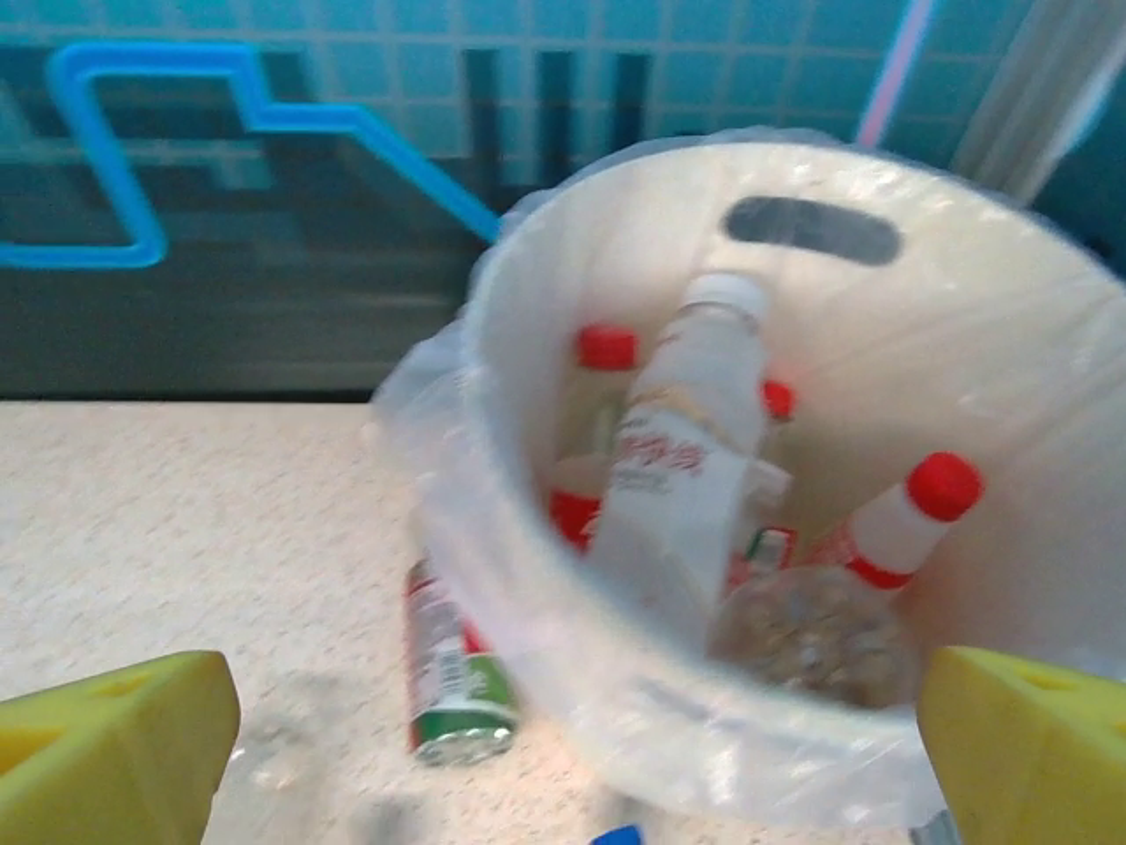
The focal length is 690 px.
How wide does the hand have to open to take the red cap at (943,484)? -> 3.1 centimetres
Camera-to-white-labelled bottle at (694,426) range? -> 30.0 centimetres
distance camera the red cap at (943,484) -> 32.2 centimetres
